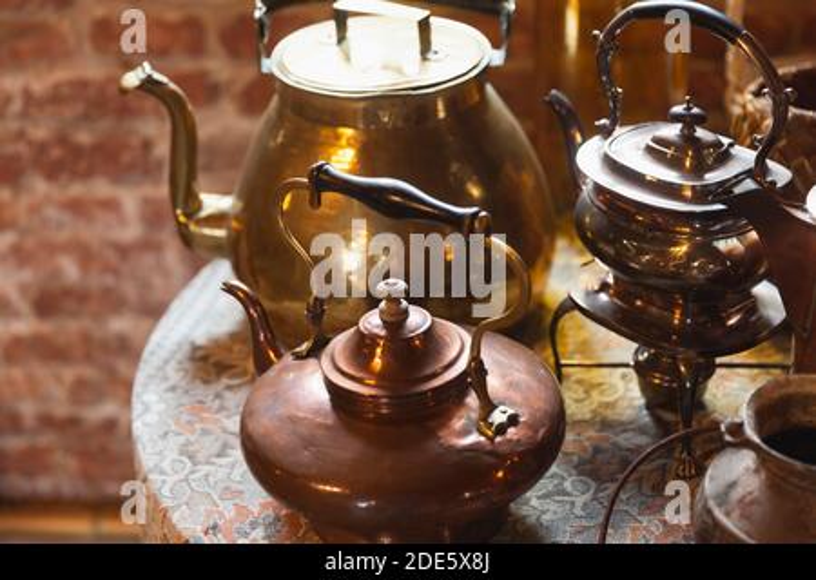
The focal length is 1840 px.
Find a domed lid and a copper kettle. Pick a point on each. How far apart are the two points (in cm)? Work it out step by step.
Domed lid: pixel (679, 154), depth ≈ 134.8 cm
Copper kettle: pixel (401, 405), depth ≈ 127.3 cm
Difference in the image plane ≈ 27.0 cm
Depth difference = 134.8 - 127.3 = 7.5 cm
Straight-line distance = sqrt(difference in the image plane^2 + depth difference^2) = sqrt(27.0^2 + 7.5^2) = 28.0 cm
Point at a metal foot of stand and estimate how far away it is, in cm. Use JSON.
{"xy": [673, 374], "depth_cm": 143.2}
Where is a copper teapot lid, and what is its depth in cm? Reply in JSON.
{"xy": [396, 359], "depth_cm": 128.8}
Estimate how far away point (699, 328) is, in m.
1.381
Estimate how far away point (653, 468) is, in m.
1.417
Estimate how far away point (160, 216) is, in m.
2.005
